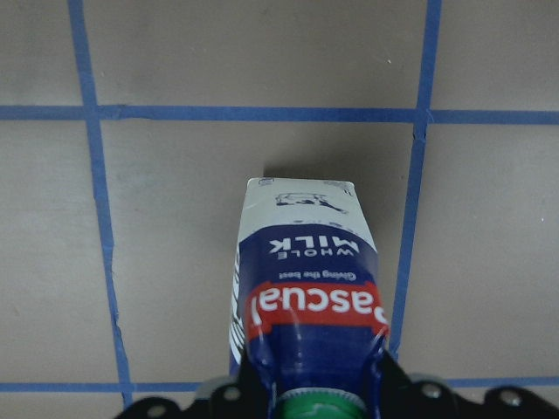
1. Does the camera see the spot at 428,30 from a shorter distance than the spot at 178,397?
yep
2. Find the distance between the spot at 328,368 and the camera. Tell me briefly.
0.124 m from the camera.
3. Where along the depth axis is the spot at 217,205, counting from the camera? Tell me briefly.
0.310 m or so.
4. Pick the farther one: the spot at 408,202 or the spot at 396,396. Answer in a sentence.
That's the spot at 408,202.
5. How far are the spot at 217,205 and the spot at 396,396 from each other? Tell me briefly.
About 0.217 m apart.
